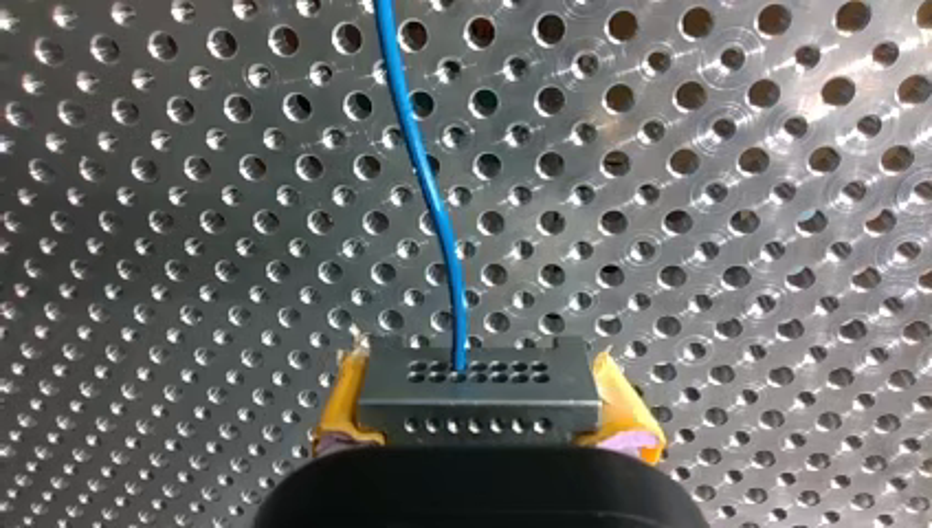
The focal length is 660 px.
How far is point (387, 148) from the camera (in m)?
0.214
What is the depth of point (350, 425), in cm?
12.3
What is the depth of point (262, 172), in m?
0.229
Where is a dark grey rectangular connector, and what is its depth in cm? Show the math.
Location: (522, 401)
Endpoints: (361, 391), (596, 391)
Size in the image = 596 - 361 = 235 px
Real size ≈ 4.3 cm
Distance from the camera = focal length * real size / size in the image = 660 * 4.3 / 235 = 12.1 cm
